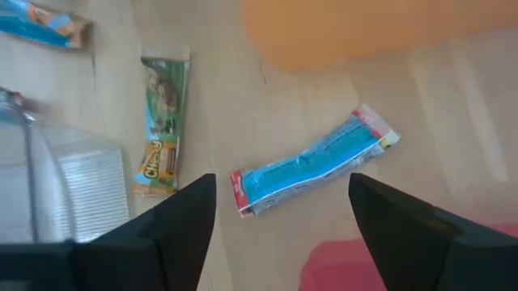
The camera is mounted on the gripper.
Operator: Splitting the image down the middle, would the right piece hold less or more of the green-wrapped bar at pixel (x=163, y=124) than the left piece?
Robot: less
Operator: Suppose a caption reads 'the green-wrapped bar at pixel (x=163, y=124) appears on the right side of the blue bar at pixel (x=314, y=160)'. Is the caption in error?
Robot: yes
